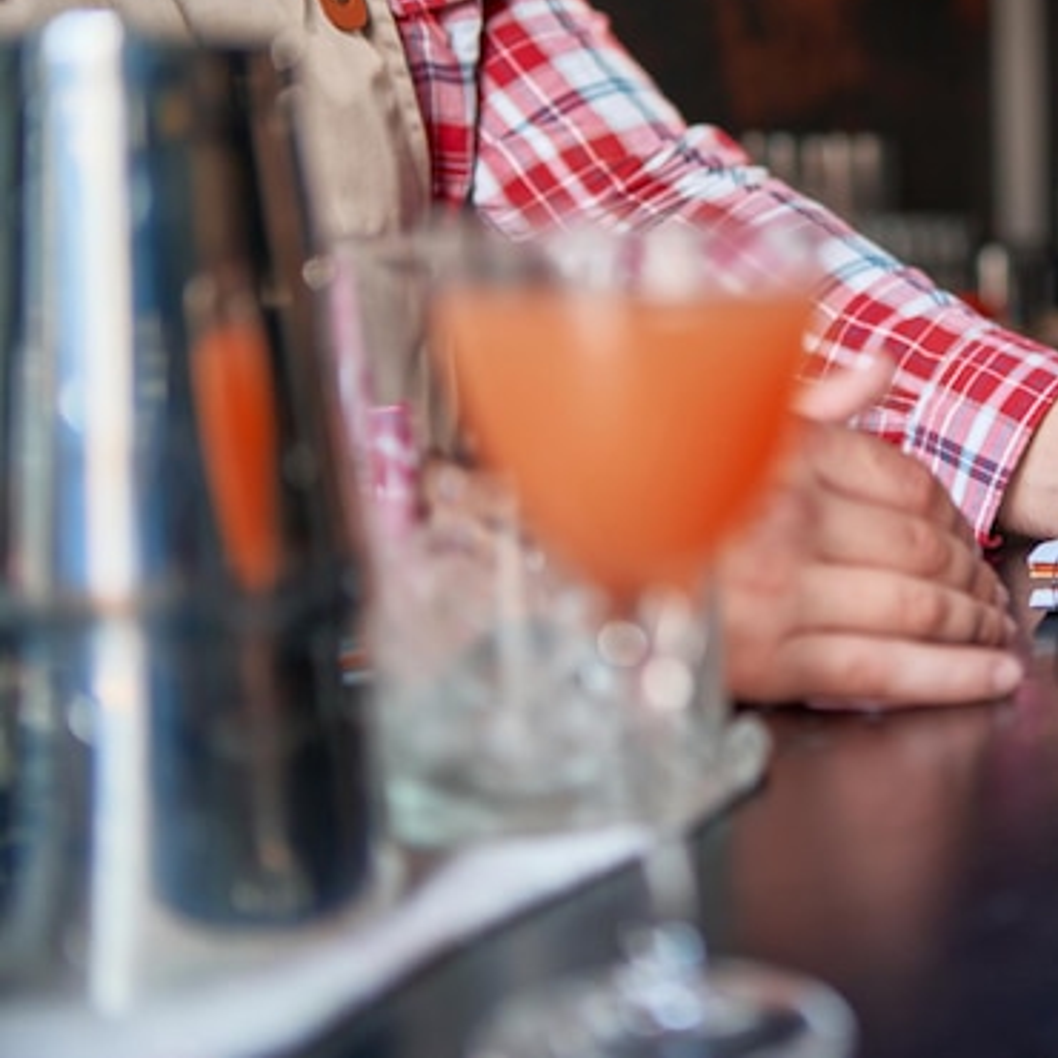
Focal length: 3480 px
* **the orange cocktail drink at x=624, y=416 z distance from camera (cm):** 90.8
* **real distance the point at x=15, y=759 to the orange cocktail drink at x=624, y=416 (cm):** 19.1
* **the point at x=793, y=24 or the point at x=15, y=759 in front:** point at x=15, y=759
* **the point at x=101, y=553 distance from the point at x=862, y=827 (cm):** 24.2
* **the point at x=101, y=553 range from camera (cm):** 91.7
